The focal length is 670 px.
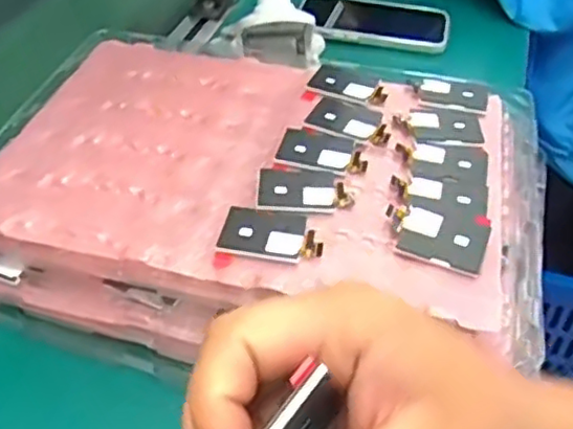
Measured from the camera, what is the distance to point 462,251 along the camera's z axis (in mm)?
371

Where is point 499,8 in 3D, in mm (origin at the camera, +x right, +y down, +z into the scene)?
(216, -210, 695)

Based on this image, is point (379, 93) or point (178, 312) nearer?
point (178, 312)

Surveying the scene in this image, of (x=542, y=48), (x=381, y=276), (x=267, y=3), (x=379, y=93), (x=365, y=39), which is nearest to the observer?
(x=381, y=276)

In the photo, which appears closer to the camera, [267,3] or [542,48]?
[267,3]

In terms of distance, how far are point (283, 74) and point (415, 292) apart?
0.728 ft

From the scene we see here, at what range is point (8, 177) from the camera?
41.2cm

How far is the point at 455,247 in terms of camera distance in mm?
374

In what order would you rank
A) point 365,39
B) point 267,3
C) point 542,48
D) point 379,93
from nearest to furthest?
point 379,93 → point 267,3 → point 365,39 → point 542,48

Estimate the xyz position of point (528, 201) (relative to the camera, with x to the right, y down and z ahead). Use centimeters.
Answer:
(15.2, -0.8, 42.9)

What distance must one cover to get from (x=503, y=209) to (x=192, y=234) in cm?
18.9

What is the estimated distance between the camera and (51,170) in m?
0.42

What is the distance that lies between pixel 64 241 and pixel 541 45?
66.8cm

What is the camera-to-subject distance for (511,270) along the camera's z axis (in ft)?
1.25

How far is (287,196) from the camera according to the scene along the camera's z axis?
15.80 inches

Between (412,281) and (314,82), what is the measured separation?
196 mm

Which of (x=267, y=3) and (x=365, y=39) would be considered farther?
(x=365, y=39)

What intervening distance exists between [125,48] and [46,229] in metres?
0.21

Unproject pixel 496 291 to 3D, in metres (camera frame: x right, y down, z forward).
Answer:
(0.110, 0.041, 0.360)

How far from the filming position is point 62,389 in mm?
365

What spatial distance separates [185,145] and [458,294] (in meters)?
0.20

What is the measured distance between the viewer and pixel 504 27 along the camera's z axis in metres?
0.69

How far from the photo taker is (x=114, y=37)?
21.88 inches
